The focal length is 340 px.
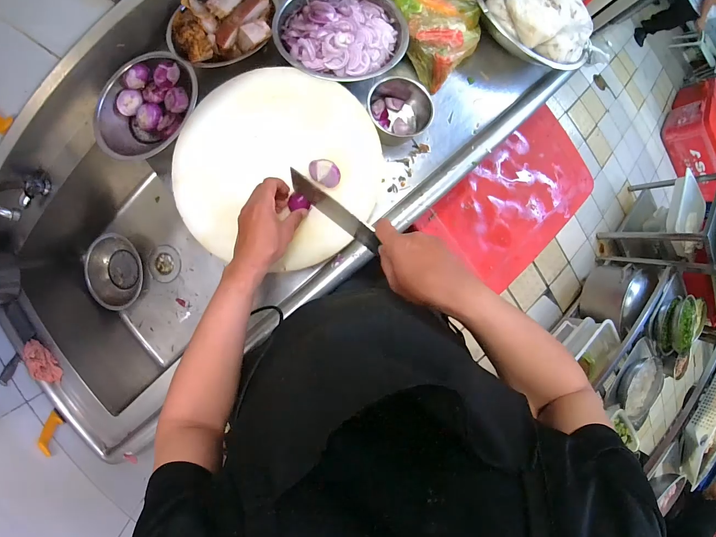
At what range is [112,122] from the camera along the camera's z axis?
0.506 meters

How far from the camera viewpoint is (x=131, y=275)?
35.88 inches

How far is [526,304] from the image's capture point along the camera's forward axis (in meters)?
1.574

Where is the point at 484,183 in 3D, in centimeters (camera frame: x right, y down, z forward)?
(37.3, -24.3, 91.9)

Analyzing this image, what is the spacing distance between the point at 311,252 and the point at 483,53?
60.4 cm

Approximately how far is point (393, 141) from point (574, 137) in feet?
5.210

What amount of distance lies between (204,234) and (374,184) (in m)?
0.301

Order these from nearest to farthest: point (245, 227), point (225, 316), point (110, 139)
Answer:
point (225, 316) → point (245, 227) → point (110, 139)

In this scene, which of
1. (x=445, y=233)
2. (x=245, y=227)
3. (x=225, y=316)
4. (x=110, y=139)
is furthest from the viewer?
(x=445, y=233)

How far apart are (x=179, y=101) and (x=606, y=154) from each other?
224.7cm

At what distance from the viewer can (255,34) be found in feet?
1.547

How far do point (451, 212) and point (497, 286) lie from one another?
25.8 centimetres

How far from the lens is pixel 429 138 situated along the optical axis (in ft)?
2.100

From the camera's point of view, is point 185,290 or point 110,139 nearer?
point 110,139

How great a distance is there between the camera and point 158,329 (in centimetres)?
93.8

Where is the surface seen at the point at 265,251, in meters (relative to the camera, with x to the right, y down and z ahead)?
(-0.128, -0.024, 0.455)

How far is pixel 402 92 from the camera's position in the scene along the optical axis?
1.990 feet

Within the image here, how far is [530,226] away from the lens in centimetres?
94.2

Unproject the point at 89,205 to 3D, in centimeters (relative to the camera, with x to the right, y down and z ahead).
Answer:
(-76.5, -18.3, 73.3)

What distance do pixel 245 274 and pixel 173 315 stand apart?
2.180ft

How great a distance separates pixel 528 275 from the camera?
1547mm

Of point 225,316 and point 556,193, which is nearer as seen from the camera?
point 225,316
